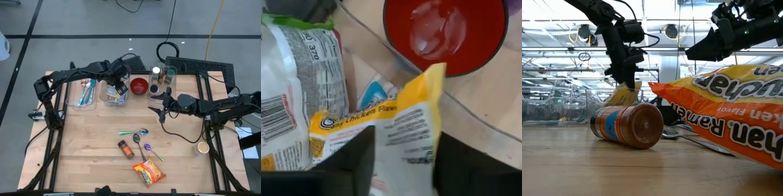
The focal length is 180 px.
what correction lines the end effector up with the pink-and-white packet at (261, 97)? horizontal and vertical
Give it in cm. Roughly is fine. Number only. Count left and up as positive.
(9, 1)
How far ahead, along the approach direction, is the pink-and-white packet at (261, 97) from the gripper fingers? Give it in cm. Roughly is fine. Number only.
2
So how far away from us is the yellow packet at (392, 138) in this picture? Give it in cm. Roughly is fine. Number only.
10
